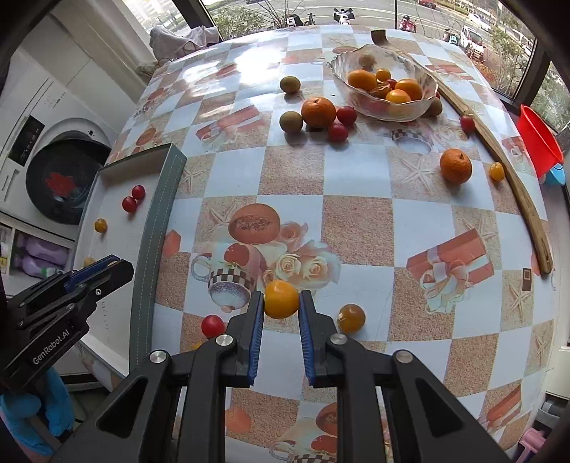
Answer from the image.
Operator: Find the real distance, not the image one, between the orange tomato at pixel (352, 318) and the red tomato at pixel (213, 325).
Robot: Just about 4.6 in.
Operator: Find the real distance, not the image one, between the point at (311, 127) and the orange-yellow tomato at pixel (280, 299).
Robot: Just about 8.0 in.
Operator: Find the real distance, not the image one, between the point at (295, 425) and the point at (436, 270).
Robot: Just about 7.4 in.
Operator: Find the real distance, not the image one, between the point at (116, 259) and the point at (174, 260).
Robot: Just about 3.0 in.
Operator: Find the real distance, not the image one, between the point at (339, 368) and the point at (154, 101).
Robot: Just about 21.9 in.
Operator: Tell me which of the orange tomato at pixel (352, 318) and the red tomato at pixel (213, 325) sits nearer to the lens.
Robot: That's the orange tomato.
